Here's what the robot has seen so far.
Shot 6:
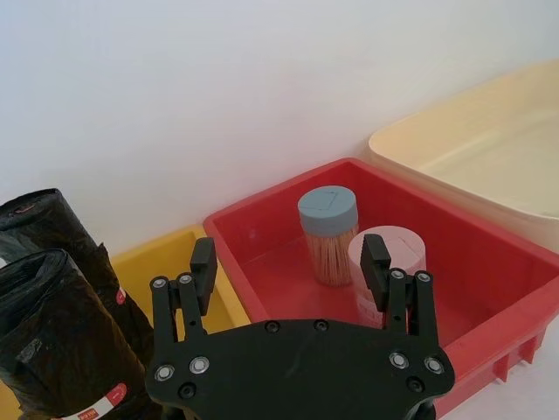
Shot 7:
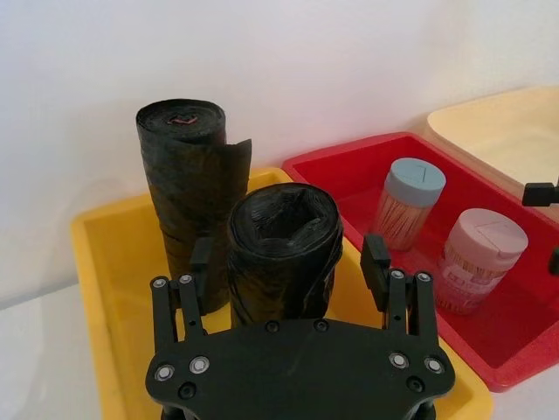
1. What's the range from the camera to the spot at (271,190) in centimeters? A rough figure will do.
Its depth is about 15 centimetres.
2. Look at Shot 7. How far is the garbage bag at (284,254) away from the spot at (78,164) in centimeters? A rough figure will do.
About 21 centimetres apart.
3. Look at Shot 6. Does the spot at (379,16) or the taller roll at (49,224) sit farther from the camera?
The spot at (379,16), by depth.
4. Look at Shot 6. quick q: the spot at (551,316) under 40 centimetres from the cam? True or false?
True.
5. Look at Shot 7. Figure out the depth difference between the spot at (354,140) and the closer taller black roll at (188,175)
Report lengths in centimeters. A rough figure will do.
It's 22 centimetres farther away.
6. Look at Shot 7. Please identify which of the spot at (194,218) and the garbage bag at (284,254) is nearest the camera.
Going with the garbage bag at (284,254).
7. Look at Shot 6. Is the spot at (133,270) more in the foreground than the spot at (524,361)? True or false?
False.
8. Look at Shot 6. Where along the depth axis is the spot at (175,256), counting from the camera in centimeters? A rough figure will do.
34 centimetres or so.
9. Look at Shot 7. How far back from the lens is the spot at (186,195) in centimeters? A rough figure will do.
Roughly 19 centimetres.
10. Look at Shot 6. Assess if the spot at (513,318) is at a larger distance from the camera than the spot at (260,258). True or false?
False.
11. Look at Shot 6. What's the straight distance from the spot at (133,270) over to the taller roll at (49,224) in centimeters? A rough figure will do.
Approximately 12 centimetres.
